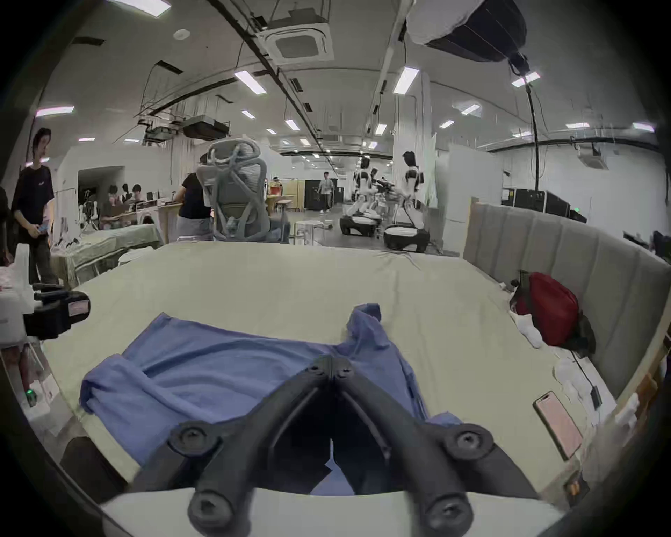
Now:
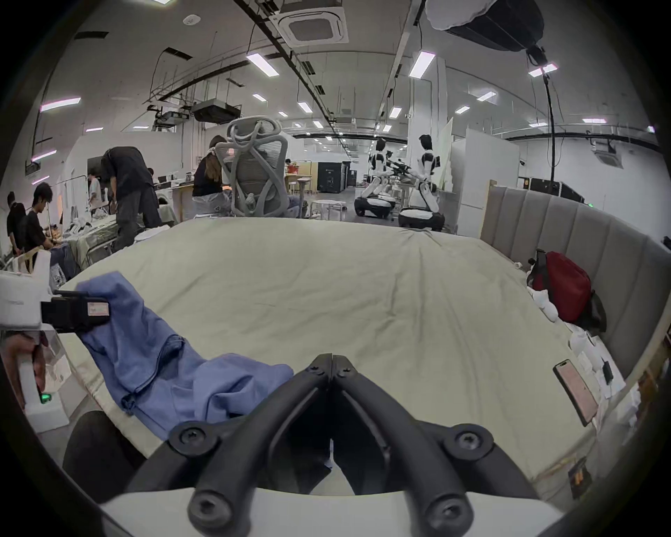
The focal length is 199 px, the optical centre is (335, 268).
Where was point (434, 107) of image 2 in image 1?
[418, 122]
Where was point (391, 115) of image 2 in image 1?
[377, 132]
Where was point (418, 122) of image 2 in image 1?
[402, 138]
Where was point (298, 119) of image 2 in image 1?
[286, 136]
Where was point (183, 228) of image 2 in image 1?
[164, 252]
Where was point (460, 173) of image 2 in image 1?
[444, 187]
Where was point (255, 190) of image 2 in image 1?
[236, 214]
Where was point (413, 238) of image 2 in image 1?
[392, 263]
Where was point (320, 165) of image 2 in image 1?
[307, 182]
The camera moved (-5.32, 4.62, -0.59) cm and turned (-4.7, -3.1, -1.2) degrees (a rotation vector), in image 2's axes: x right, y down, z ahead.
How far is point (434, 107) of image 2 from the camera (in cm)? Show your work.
Same point in image 1: (418, 122)
Lens distortion: too large to triangulate
Depth: about 394.1 cm
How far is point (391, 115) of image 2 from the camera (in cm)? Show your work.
Same point in image 1: (377, 132)
Lens distortion: too large to triangulate
Depth: about 537.4 cm
